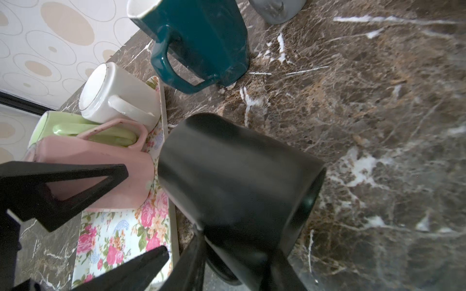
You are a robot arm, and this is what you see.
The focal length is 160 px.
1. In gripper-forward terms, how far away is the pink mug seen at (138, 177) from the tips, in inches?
4.2 inches.
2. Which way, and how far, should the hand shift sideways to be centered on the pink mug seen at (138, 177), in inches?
Left: 4.8 inches.
